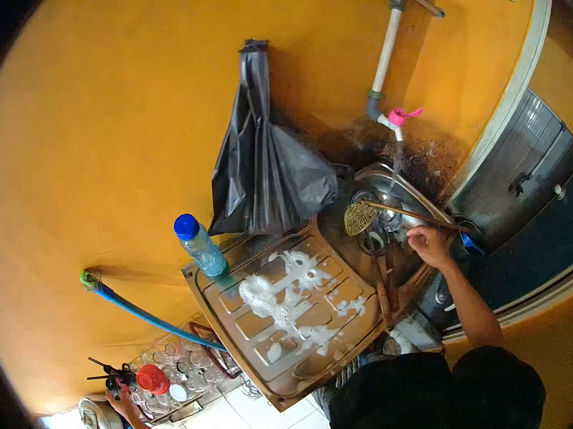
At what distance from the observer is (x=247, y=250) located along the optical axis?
1.929ft

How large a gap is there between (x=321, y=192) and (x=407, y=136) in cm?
45.5

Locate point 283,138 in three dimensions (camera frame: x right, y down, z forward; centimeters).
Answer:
(-0.6, -11.7, 32.5)

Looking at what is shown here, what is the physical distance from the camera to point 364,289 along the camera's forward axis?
1.545ft

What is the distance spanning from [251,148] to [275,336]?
0.372 m

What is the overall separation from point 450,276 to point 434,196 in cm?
38.6

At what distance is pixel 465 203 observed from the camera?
1412 mm

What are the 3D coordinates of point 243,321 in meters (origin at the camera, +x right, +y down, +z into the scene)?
(-0.097, 0.231, 0.435)

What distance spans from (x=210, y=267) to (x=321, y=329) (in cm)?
26.8

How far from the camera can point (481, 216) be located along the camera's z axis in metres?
1.169

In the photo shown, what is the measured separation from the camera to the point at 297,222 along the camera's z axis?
520mm

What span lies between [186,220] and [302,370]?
14.43 inches

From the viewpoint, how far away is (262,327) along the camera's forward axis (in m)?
0.428

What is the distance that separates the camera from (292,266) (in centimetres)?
50.8

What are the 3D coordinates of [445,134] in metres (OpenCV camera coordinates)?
(0.459, -0.240, 0.494)

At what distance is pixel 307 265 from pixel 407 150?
508 millimetres

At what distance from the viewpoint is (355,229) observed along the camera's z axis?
0.607 metres

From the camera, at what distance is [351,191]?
705mm
